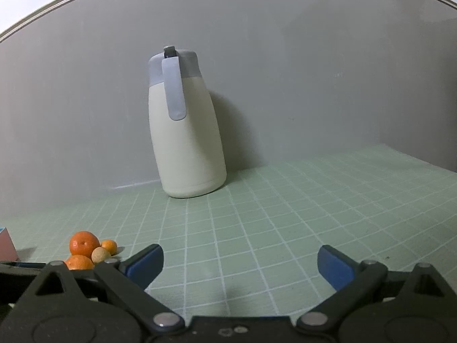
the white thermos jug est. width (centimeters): 12.4
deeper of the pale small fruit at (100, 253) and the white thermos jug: white thermos jug
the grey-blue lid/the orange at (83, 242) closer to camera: orange
